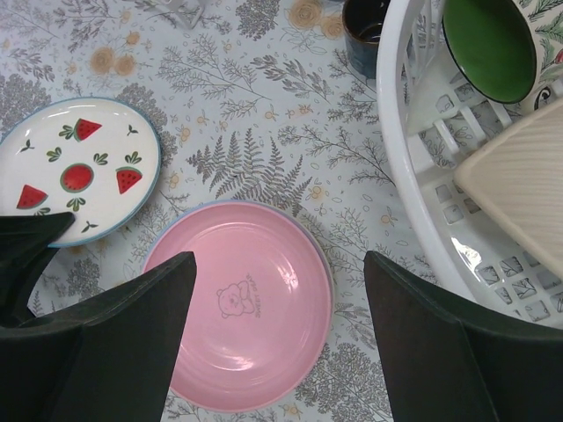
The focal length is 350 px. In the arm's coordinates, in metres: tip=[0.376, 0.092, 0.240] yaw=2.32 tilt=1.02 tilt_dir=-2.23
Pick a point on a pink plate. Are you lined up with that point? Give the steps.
Pink plate: pixel (241, 308)
Going straight down, the gripper lands at: (336, 260)
Offset right in the image ≈ -0.095 m
Offset up in the image ≈ -0.049 m
Image right, in the arm's axes = (cos(yaw), sin(yaw)) = (cos(2.32), sin(2.32)) = (-0.681, 0.732)
Image up, in the arm's axes = (-sin(yaw), cos(yaw)) = (-0.732, -0.681)
Move = offset right × image right + offset up × image up = -0.095 × (-0.681, 0.732) + (-0.049) × (-0.732, -0.681) = (0.101, -0.036) m
Target = tip + move = (0.376, 0.092) + (0.101, -0.036) = (0.477, 0.056) m
Length of the move = √(0.101² + (-0.036)²) = 0.107 m
Lined up (within 0.02 m)? 0.107 ≥ 0.02, so no
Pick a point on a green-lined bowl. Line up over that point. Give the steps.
Green-lined bowl: pixel (488, 43)
Going straight down, the gripper lands at: (336, 260)
Offset right in the image ≈ 0.140 m
Offset up in the image ≈ 0.185 m
Image right, in the arm's axes = (cos(yaw), sin(yaw)) = (cos(2.32), sin(2.32)) = (-0.681, 0.732)
Image up, in the arm's axes = (-sin(yaw), cos(yaw)) = (-0.732, -0.681)
Move = offset right × image right + offset up × image up = 0.140 × (-0.681, 0.732) + 0.185 × (-0.732, -0.681) = (-0.231, -0.024) m
Target = tip + move = (0.376, 0.092) + (-0.231, -0.024) = (0.145, 0.068) m
Length of the move = √((-0.231)² + (-0.024)²) = 0.232 m
Lined up to begin with (within 0.02 m)? 0.232 ≥ 0.02, so no
